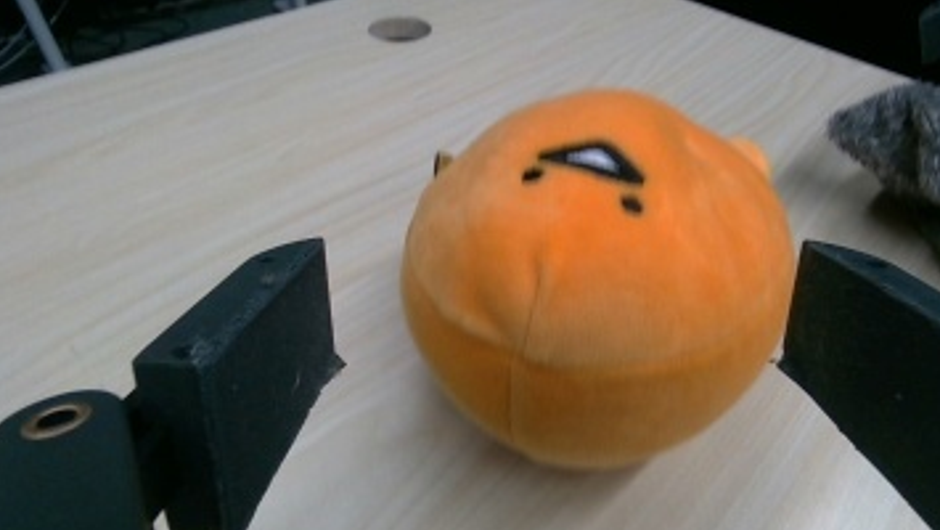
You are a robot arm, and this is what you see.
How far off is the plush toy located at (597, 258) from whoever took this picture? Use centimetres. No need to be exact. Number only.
14
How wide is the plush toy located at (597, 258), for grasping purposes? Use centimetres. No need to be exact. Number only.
12
